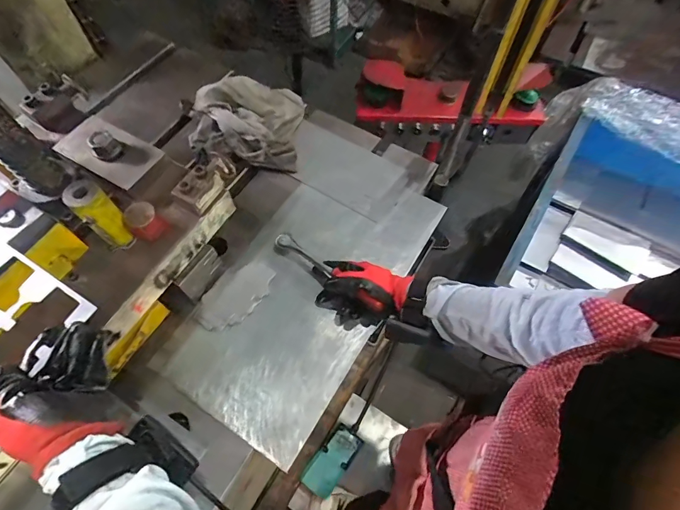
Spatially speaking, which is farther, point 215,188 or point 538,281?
point 538,281

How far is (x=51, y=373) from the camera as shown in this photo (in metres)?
0.370

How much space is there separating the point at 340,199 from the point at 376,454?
3.032 feet

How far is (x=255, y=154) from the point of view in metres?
0.726

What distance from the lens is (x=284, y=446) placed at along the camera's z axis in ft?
1.746

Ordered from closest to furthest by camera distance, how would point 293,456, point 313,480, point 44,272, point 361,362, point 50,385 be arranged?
point 50,385 → point 44,272 → point 293,456 → point 313,480 → point 361,362

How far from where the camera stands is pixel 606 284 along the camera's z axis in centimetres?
145.0

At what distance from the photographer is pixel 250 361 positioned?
589mm

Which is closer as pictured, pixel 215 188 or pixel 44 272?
pixel 44 272

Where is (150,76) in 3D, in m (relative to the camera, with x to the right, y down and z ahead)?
(-0.430, -0.405, 0.882)

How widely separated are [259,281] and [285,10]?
2228 millimetres

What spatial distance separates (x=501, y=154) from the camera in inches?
54.68

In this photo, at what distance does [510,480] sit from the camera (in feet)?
0.799

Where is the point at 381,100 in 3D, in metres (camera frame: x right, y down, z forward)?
(0.126, -0.466, 1.172)

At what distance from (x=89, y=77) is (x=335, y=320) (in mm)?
837

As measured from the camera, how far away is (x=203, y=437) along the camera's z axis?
0.543m

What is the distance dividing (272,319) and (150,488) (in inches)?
12.89

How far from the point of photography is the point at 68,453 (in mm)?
300

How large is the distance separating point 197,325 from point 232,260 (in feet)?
0.429

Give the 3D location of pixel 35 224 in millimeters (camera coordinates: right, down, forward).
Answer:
(-348, -35, 445)

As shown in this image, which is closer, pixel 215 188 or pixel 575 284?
pixel 215 188

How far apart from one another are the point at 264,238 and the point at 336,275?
0.176 meters

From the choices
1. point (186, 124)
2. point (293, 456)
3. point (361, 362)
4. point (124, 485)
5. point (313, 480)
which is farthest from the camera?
point (361, 362)
